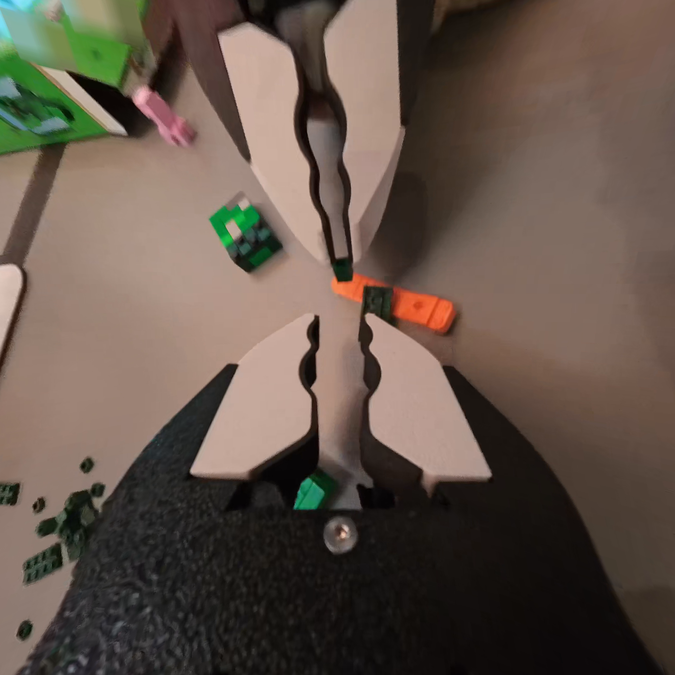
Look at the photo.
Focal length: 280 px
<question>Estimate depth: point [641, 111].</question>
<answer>I'd say 0.149 m.</answer>
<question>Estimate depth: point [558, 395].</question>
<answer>I'd say 0.132 m.</answer>
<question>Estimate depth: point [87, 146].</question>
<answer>I'd say 0.306 m.</answer>
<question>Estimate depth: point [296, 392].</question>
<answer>I'd say 0.084 m.</answer>
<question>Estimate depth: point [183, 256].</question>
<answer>I'd say 0.226 m.</answer>
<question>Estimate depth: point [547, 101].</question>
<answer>I'd say 0.166 m.</answer>
